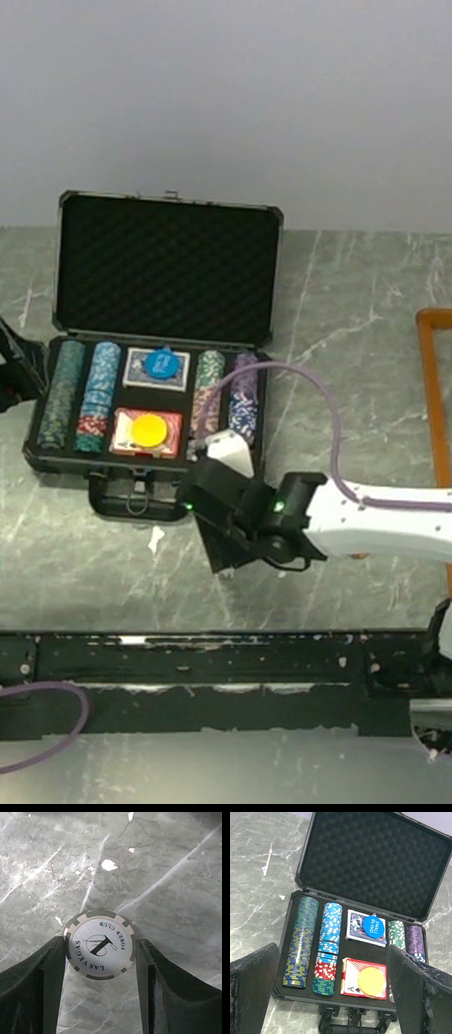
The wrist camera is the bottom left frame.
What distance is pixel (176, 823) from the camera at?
139 millimetres.
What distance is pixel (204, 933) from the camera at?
164 millimetres.
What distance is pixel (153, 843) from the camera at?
145 millimetres.
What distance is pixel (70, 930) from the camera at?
156 millimetres.
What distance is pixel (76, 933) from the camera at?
155 millimetres.
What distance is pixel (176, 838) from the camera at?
143 millimetres.
